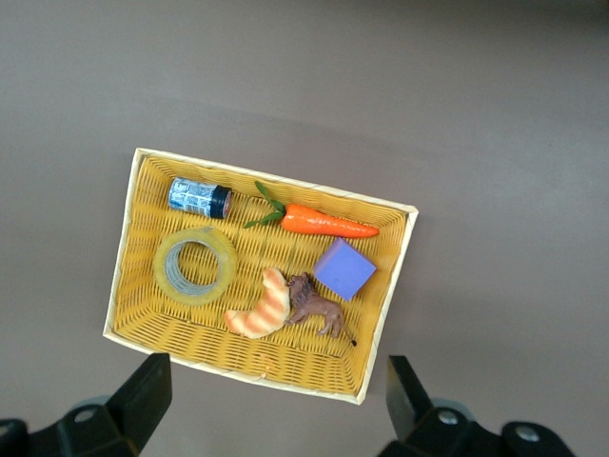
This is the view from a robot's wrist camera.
> Say the depth of point column 189, row 326. I need it in inches.
about 22.8 in
> What's the z-distance of point column 224, row 428 from the camera in inches?
about 23.7 in
> does point column 318, row 244 exceed 30 in in distance from the camera
Return a boolean.
false
> Is point column 318, row 159 at less than 40 in from the camera? Return a boolean.
true
> How long would a straight line from point column 189, row 326 to point column 175, row 35 be in inches?
about 17.3 in
> Tell me how far into the scene point column 175, row 35 sits, measured from the camera. I need it in inches.
about 21.1 in
> Length of the straight line joining point column 318, row 244 and point column 527, row 98 in inches?
about 14.7 in
